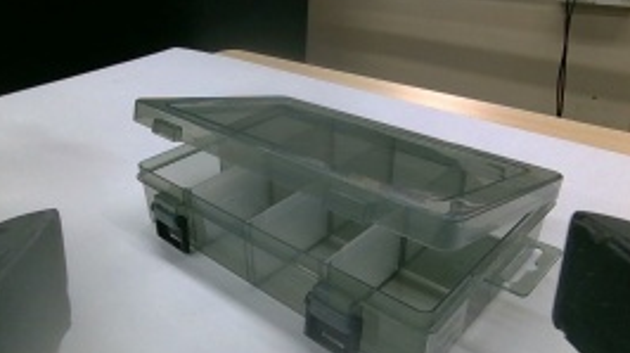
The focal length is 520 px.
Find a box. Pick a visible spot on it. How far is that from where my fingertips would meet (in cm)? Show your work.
Where the fingertips would meet: at (302, 223), depth ≈ 11.2 cm
Box: at (368, 219), depth ≈ 19.6 cm
Ahead = object depth − fingertip depth = 19.6 − 11.2 = 8.4 cm
Right of the fingertips ≈ 3.2 cm
Down from the fingertips ≈ 0.3 cm
Distance = √(ahead² + right² + down²) = √(8.4² + 3.2² + 0.3²) = 9.0 cm
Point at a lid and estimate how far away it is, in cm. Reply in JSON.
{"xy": [408, 197], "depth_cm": 19.2}
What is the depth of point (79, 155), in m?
0.43
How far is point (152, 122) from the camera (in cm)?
28.2
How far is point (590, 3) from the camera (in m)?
1.25
